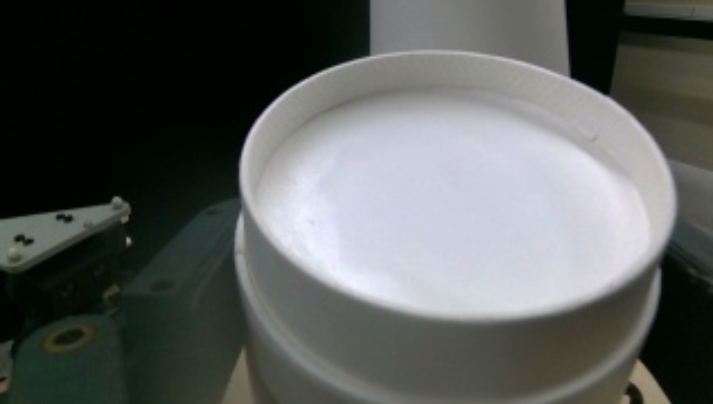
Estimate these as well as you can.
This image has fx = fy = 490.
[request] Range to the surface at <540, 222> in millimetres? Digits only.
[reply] 75
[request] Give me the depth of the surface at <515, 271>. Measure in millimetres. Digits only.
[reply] 69
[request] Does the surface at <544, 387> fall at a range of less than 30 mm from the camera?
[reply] No.
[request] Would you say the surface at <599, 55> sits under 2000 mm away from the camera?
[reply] Yes.
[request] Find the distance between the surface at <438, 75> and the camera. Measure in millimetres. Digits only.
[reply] 105
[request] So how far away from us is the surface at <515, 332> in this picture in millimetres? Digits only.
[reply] 57
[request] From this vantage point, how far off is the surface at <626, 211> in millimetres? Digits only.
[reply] 75
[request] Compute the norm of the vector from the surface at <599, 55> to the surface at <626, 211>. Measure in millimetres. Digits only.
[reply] 1392
